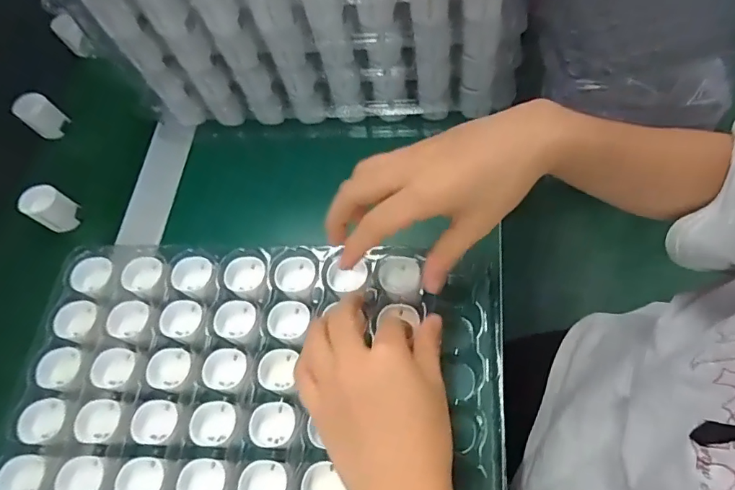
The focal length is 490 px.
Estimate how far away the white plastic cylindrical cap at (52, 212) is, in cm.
43.9
